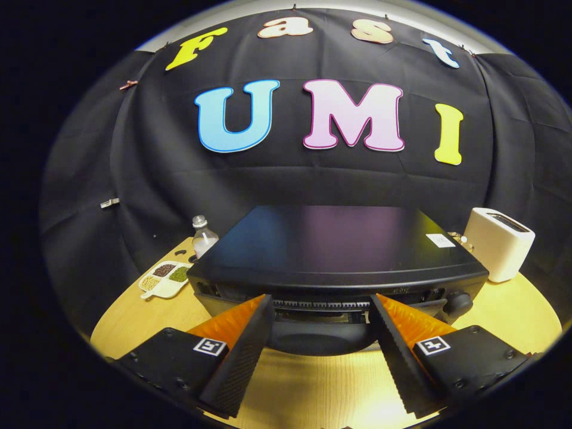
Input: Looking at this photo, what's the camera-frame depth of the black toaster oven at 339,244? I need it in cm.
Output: 21.1 cm.
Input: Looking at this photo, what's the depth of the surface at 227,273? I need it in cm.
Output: 17.7 cm.
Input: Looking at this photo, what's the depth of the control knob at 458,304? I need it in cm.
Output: 11.9 cm.
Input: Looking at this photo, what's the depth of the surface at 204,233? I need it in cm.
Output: 37.9 cm.
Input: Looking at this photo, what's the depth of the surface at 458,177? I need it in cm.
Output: 56.5 cm.
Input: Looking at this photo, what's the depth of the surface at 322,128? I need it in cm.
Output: 59.3 cm.
